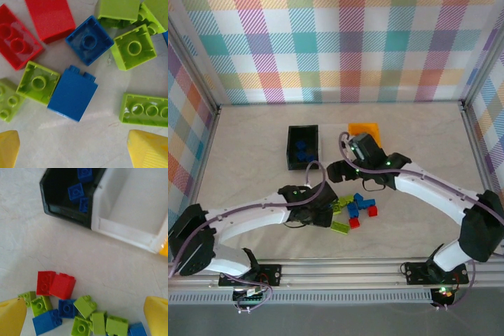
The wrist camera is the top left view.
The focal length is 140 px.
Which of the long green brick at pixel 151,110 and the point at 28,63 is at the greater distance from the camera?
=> long green brick at pixel 151,110
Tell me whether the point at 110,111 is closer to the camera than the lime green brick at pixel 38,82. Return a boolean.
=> false
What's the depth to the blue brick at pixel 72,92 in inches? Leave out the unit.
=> 4.8
